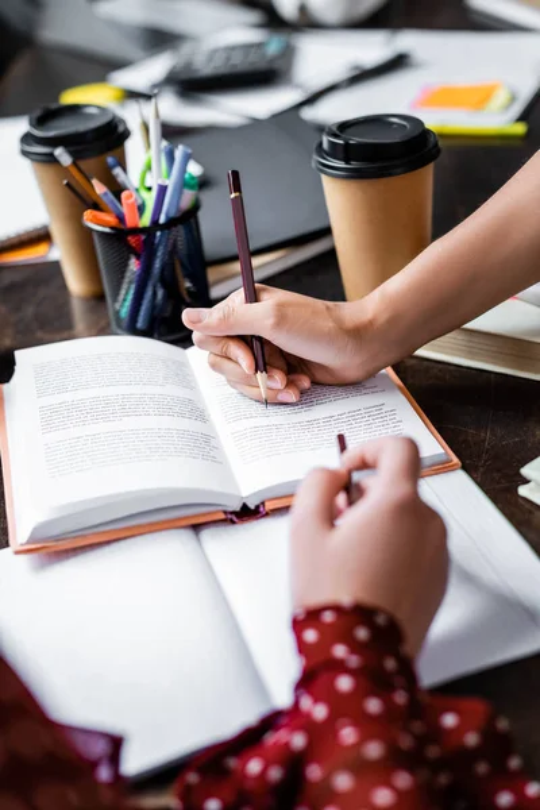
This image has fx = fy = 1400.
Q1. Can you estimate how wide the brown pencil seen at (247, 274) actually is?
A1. approx. 0.7 centimeters

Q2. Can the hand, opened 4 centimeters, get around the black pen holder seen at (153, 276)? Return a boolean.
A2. false

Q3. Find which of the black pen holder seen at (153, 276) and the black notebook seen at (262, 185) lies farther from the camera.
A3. the black notebook

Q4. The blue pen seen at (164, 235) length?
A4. approx. 13.3 centimeters

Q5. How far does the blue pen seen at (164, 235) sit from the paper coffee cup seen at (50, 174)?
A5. approx. 12.6 centimeters

